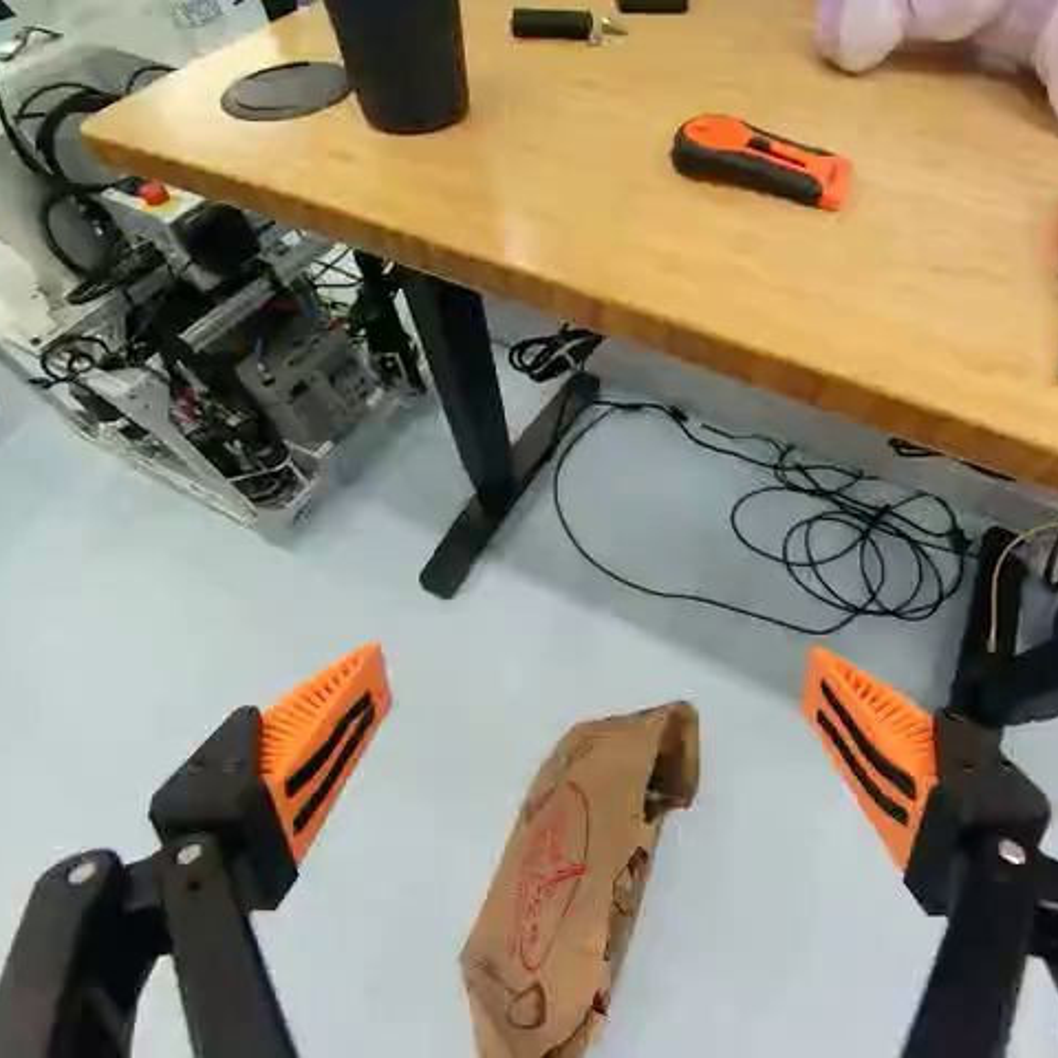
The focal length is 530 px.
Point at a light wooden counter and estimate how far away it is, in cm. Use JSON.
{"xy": [530, 179], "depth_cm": 30.0}
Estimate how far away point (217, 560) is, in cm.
97.1
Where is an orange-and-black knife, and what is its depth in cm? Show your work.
Pixel: (765, 166)
Edges: (672, 138), (850, 181)
Span in pixels = √((850 - 672)² + (181 - 138)²) = 183 px
Real span ≈ 10.3 cm
Distance from the camera = focal length · real span / span in pixels = 530 · 10.3 / 183 = 29.8 cm
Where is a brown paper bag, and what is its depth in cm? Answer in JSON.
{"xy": [565, 891], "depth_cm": 52.2}
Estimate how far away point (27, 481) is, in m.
1.063
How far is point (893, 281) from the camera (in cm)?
25.8
